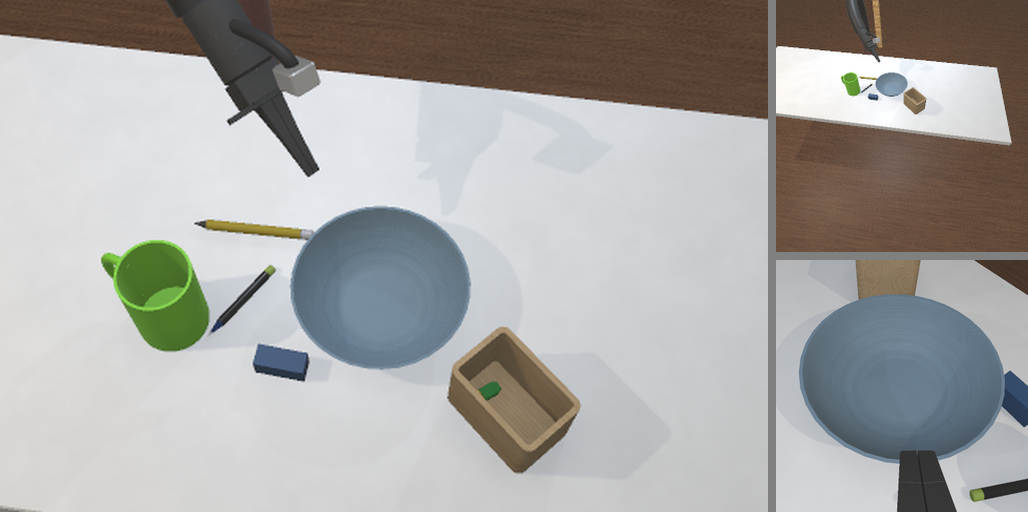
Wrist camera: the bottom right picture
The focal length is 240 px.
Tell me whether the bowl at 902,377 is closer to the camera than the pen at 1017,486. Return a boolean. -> false
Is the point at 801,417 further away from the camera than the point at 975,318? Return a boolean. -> false
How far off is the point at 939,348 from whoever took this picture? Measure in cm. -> 28.2
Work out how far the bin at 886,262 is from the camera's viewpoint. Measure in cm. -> 27.1
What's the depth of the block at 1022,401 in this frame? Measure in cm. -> 24.4
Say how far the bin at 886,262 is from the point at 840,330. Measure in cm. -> 9.2
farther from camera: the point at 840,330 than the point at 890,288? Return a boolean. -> false
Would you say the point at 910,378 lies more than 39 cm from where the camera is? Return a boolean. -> false
